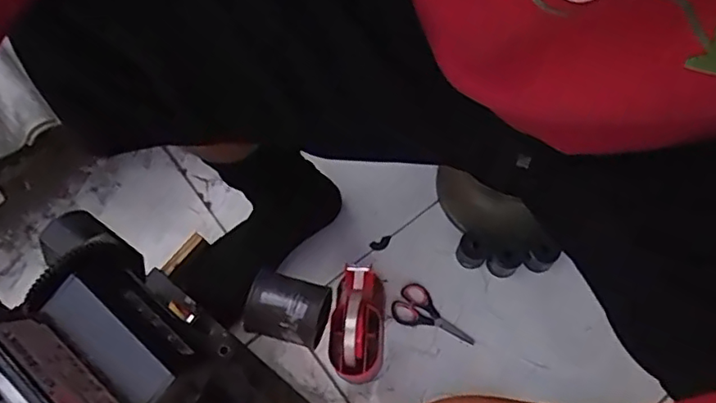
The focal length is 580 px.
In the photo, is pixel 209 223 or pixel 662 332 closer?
pixel 662 332

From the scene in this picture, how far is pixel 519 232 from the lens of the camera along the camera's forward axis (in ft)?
2.640

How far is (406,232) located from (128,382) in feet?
2.033

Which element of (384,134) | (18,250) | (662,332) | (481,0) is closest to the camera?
(481,0)

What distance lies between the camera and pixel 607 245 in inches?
20.12

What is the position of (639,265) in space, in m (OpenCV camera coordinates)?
(0.240, 0.055, 0.490)

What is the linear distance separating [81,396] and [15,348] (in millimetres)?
37

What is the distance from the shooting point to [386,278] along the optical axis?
2.776 ft

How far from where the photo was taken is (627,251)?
1.640ft

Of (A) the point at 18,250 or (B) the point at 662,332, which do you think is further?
(A) the point at 18,250

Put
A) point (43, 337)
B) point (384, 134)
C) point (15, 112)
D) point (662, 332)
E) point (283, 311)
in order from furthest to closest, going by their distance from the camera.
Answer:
point (15, 112) → point (384, 134) → point (662, 332) → point (283, 311) → point (43, 337)

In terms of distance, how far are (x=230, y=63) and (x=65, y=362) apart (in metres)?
0.283

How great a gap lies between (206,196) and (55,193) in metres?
0.239

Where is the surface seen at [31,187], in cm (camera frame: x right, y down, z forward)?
(-51.1, -2.1, 91.9)

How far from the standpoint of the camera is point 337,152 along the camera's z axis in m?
0.553

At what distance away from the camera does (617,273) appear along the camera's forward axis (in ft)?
1.634

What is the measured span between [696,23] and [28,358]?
1.123 feet

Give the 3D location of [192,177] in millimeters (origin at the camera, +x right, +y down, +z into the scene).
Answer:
(-263, -39, 931)

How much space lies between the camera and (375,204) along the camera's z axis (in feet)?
2.887

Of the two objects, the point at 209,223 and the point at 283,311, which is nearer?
the point at 283,311

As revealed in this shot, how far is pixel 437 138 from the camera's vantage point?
0.570 meters

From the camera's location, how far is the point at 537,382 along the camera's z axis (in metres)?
0.770

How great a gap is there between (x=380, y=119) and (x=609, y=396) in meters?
0.484
